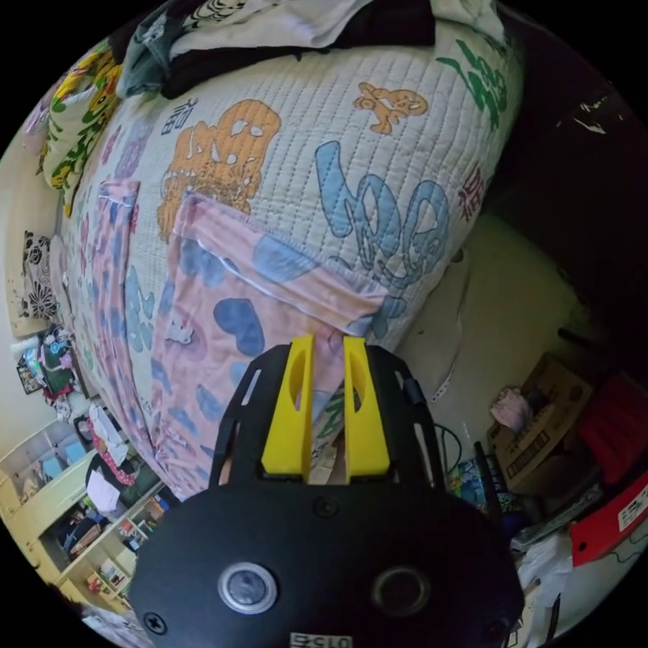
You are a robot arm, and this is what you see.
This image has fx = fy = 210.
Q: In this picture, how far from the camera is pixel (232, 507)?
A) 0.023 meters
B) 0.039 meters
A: B
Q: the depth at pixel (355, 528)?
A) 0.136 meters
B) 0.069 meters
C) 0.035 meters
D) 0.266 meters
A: C
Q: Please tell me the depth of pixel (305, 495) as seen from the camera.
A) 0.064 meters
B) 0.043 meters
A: B
